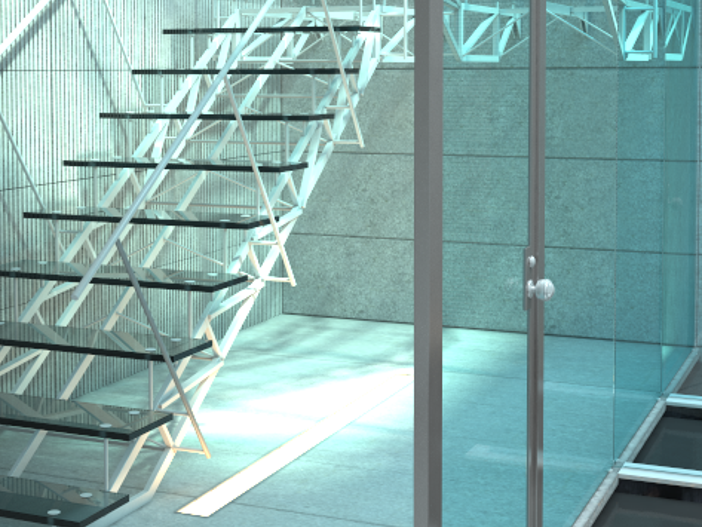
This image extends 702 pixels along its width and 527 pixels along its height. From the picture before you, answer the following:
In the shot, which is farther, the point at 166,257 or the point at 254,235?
the point at 166,257

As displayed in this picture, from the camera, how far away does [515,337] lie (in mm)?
2969

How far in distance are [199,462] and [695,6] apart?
6.64ft

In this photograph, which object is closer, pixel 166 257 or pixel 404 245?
pixel 166 257

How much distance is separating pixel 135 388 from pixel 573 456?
2.04m

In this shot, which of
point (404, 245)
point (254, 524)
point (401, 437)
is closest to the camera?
point (254, 524)

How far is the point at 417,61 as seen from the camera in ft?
7.51

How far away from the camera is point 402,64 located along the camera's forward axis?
616 centimetres

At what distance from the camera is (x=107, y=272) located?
4078mm

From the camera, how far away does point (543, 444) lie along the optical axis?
325cm

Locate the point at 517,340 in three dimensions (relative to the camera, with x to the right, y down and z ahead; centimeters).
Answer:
(37, 17, 298)

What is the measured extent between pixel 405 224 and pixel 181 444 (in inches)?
88.7

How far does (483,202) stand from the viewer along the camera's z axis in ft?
8.78

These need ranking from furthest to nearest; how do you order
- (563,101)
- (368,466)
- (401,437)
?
1. (401,437)
2. (368,466)
3. (563,101)

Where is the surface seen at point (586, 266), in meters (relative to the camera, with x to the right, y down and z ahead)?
(0.64, 0.00, 3.65)

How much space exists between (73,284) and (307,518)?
130 cm

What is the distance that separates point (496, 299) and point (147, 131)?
2.75 m

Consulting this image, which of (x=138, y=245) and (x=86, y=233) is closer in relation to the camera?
(x=86, y=233)

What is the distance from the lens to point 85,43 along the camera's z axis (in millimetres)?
4778

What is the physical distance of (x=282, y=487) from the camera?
12.8 feet

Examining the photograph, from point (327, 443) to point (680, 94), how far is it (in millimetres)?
1570

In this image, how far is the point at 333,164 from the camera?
251 inches

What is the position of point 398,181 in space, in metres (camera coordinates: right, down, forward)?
(0.22, -0.39, 6.25)
